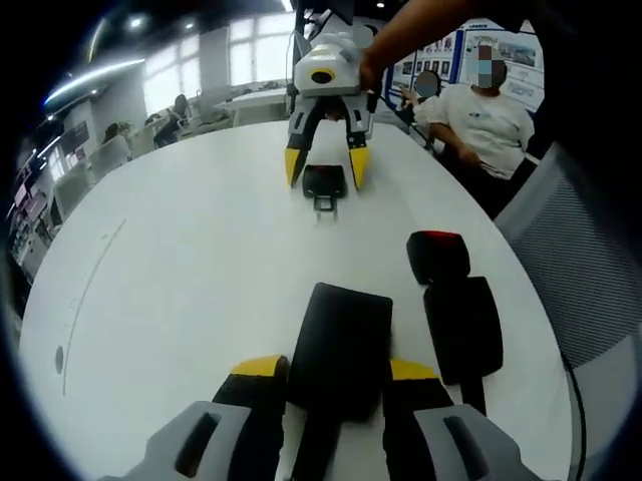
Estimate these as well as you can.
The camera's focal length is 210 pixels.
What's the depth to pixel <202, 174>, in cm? About 30.1 cm.
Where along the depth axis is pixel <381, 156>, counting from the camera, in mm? About 353 mm.
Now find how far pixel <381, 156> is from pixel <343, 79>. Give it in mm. About 188 mm.
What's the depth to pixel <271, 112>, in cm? About 165.3 cm.
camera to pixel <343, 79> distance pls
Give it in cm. About 18.5 cm.
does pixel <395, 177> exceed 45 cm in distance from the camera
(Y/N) N.
